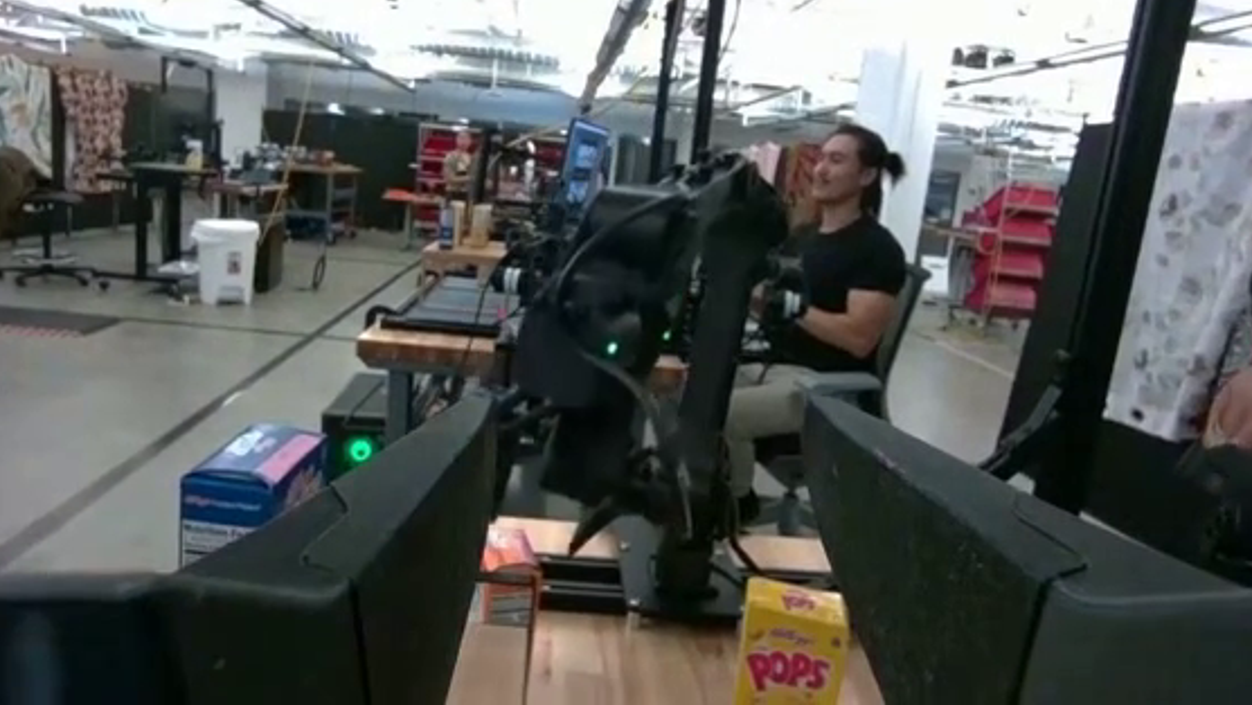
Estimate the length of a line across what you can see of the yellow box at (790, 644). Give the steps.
Physical size ≈ 7.6 cm
Edges: (742, 640), (847, 649)
Size in pixels = √((847 - 742)² + (649 - 640)²) = 105 px
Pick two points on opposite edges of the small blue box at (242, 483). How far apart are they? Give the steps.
Physical size ≈ 7.7 cm
Edges: (181, 521), (322, 436)
Size in pixels = √((322 - 181)² + (521 - 436)²) = 165 px
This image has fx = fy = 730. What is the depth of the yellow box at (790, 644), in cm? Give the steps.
Distance = focal length × physical size / size in pixels = 730 × 7.6 / 105 = 52.8 cm
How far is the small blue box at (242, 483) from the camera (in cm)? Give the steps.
Distance = focal length × physical size / size in pixels = 730 × 7.7 / 165 = 34.1 cm
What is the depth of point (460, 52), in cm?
545.0
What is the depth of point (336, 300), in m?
5.77
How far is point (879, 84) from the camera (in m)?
4.91
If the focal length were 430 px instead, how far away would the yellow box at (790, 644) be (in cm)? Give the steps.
Distance = focal length × physical size / size in pixels = 430 × 7.6 / 105 = 31.1 cm
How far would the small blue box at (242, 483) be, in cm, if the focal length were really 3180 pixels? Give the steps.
Distance = focal length × physical size / size in pixels = 3180 × 7.7 / 165 = 148.4 cm
